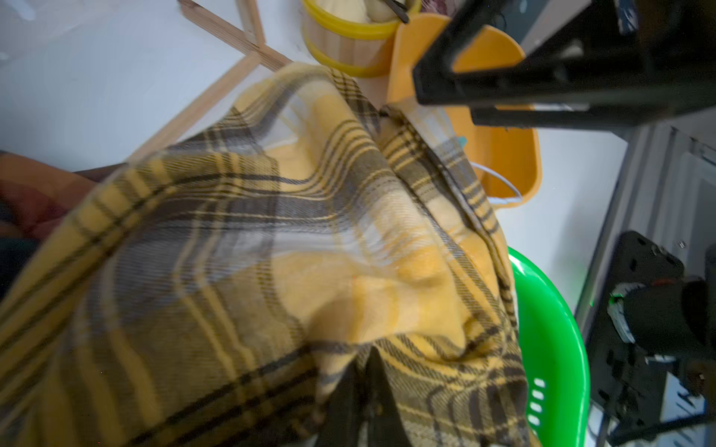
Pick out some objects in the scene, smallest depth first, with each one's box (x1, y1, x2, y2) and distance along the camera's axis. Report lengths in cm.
- green plastic basket: [509, 248, 590, 447], 16.6 cm
- yellow round basket: [302, 0, 421, 77], 31.5 cm
- wooden frame: [178, 0, 292, 71], 31.8 cm

